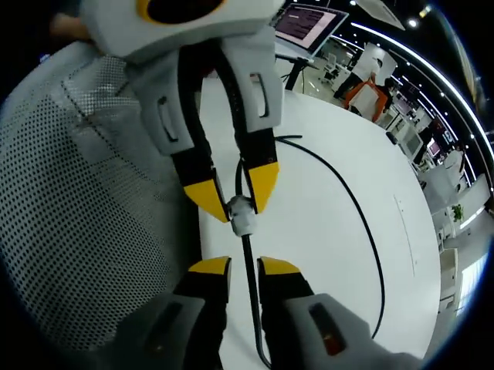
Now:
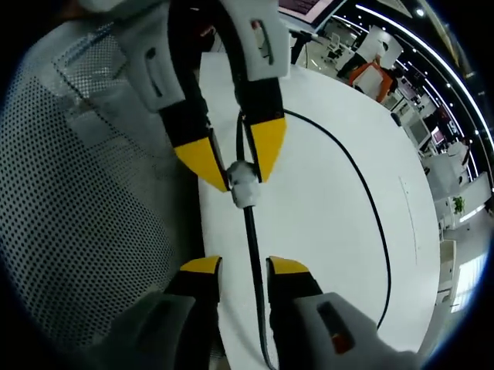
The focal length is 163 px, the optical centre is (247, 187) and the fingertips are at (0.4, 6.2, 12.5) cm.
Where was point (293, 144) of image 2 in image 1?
[288, 171]
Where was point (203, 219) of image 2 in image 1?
[201, 232]
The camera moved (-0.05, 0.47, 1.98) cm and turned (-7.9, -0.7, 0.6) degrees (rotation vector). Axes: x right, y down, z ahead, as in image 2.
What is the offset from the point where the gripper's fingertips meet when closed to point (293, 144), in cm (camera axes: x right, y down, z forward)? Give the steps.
Match in image 1: (288, 171)
Lens distortion: small
With the camera's turn undone = (288, 171) rotated by (7.9, 0.7, -0.6) degrees = (291, 147)
Disparity in y = 147 − 144 = 3 px, too small to triangulate
Estimated depth ≈ 26.1 cm
Right of the camera ≈ 7.7 cm
Down from the camera ≈ -7.2 cm
Offset = (right, down, depth) − fingertips = (7.7, -7.2, 26.1) − (0.4, 6.2, 12.5) = (7.3, -13.4, 13.6) cm
Between the fingers? no
